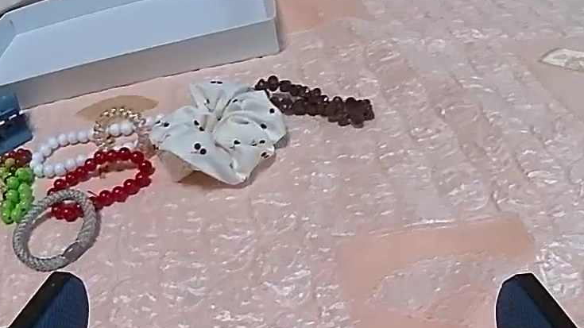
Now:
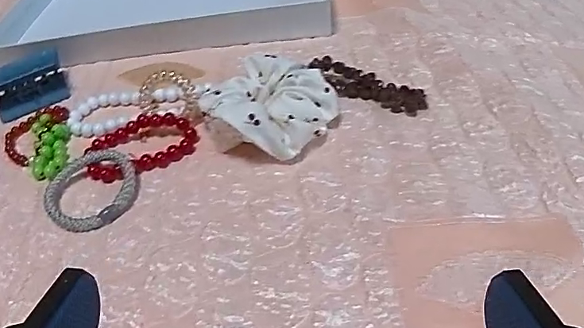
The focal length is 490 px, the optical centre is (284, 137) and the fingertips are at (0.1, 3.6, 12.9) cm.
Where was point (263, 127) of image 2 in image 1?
[210, 155]
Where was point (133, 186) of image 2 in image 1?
[93, 222]
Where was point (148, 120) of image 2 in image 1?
[105, 156]
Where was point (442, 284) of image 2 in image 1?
[393, 294]
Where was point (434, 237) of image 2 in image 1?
[383, 248]
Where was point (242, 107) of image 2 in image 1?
[189, 137]
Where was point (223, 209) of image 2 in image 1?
[179, 237]
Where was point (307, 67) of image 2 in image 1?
[253, 89]
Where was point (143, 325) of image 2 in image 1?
out of view
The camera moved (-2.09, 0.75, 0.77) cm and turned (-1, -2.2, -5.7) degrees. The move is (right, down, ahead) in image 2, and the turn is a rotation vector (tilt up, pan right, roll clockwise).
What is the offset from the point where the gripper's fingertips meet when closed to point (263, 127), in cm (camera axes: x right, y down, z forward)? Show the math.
In image 1: (210, 155)
Lens distortion: small
Without the rotation = (210, 155) rotated by (1, 2.2, 5.7) degrees = (228, 140)
Parallax in x = 228 - 263 = -35 px
Pixels from centre = 228 - 284 = -56 px
Depth = (focal length · move right - pixels from centre · move ahead) / parallax = (490 · (-2.09) - (-56) · 0.77) / (-35) = (-1024.1 - (-43.12)) / (-35) = -980.98 / (-35) = 28.0 cm
Right of the camera = (x - centre x) · depth / focal length = (263 - 284) · 28.0 / 490 = -1.2 cm
Down from the camera = (y - centre y) · depth / focal length = (127 - 137) · 28.0 / 490 = -0.6 cm
Offset = (right, down, depth) - fingertips = (-1.2, -0.6, 28.0) - (0.1, 3.6, 12.9) = (-1.3, -4.2, 15.1) cm
Between the fingers? no
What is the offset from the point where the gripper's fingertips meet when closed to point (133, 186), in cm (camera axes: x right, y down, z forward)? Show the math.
In image 1: (93, 222)
Lens distortion: too large to triangulate
Depth ≈ 27.3 cm
Right of the camera ≈ -8.8 cm
Down from the camera ≈ 2.8 cm
Offset = (right, down, depth) - fingertips = (-8.8, 2.8, 27.3) - (0.1, 3.6, 12.9) = (-8.9, -0.8, 14.4) cm
Between the fingers? no
